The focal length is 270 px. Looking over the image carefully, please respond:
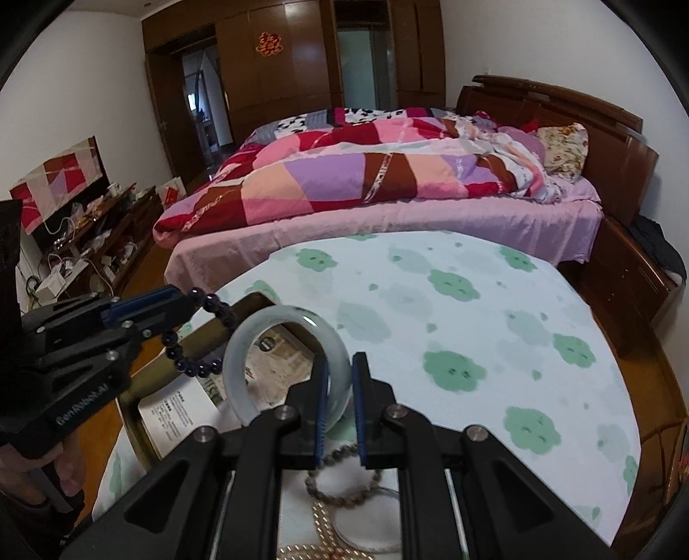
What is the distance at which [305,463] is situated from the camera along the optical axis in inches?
2.55

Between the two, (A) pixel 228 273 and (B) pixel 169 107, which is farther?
(B) pixel 169 107

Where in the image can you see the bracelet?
(196,340)

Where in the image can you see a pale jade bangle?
(253, 345)

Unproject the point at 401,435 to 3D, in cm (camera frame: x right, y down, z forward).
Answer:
(2.0, 4.3, 7.0)

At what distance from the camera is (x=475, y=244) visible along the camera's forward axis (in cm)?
35.5

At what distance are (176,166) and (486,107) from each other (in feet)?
11.324

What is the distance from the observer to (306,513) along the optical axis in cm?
15.3

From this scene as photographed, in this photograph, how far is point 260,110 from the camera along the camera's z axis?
2388 millimetres

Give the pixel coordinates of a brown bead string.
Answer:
(341, 453)

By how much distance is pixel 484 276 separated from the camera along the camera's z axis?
1.016ft

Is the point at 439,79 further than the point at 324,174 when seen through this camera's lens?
Yes

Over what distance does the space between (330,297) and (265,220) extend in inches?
21.22

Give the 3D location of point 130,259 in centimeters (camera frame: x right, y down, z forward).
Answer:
(-148.2, -25.1, 146.1)

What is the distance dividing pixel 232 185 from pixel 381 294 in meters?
0.755

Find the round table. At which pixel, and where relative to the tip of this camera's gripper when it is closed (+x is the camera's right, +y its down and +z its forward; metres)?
(473,328), offset (0.150, 0.001, 0.133)

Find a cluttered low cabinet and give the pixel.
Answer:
[94, 242]

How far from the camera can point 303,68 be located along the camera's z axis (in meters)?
2.104

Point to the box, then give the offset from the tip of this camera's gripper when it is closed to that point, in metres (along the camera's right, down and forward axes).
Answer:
[180,400], offset (-0.161, 0.073, 0.092)

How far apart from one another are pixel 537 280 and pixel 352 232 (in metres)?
0.553

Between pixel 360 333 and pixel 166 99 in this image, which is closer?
pixel 360 333

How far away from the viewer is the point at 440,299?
11.70 inches

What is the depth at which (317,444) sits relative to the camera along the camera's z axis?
2.69 inches
